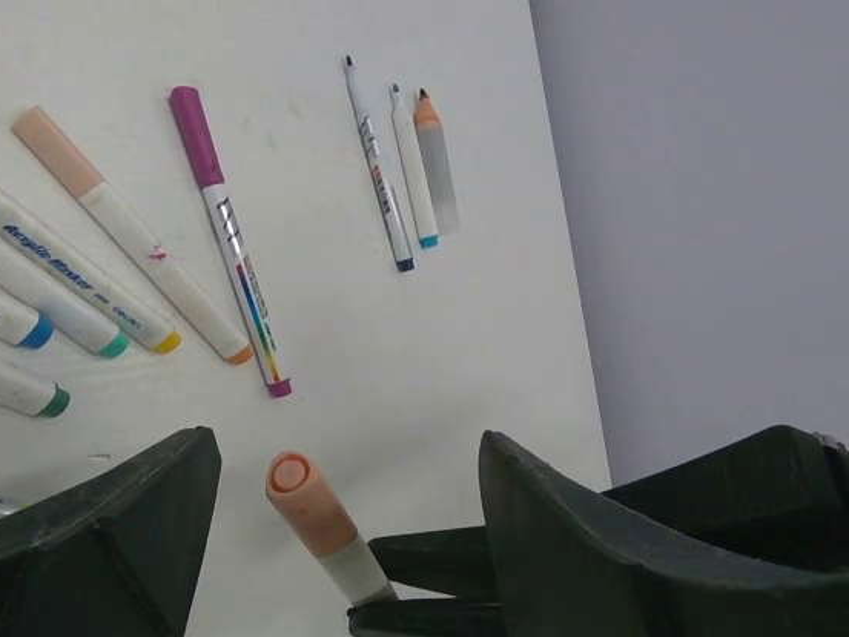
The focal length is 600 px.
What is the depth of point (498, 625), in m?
0.155
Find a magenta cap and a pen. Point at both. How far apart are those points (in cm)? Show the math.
Magenta cap: pixel (184, 99), depth ~ 25.3 cm
Pen: pixel (363, 114), depth ~ 37.0 cm
Gap across the image ~ 8.7 cm
Depth gap = 37.0 - 25.3 = 11.7 cm
Total distance = sqrt(gap across the image**2 + depth gap**2) = sqrt(8.7**2 + 11.7**2) = 14.6 cm
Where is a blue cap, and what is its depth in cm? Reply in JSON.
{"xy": [39, 336], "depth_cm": 19.6}
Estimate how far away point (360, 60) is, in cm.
37.9
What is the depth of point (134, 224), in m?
0.226
